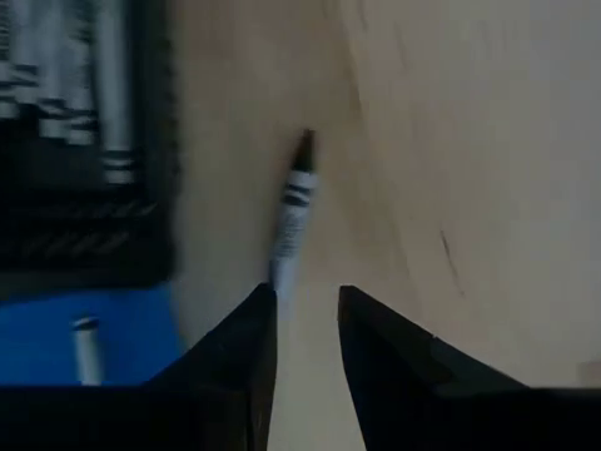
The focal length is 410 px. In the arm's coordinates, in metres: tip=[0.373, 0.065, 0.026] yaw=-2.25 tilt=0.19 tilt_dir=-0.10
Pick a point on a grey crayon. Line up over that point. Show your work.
Grey crayon: pixel (292, 211)
Where the gripper would land: (310, 263)
Error right in the image: about -0.007 m
Error up in the image: about 0.018 m
Image right, in the arm's axes = (cos(yaw), sin(yaw)) = (cos(-2.25), sin(-2.25)) = (-0.628, -0.778)
Image up, in the arm's axes = (-sin(yaw), cos(yaw)) = (0.778, -0.628)
Move = error right * image right + error up * image up = -0.007 * (-0.628, -0.778) + 0.018 * (0.778, -0.628) = (0.018, -0.006) m
Target = tip + move = (0.373, 0.065) + (0.018, -0.006) = (0.391, 0.059) m
Length of the move = sqrt(0.018^2 + (-0.006)^2) = 0.019 m
Already lined up (within 0.02 m)? 0.019 < 0.02, so yes
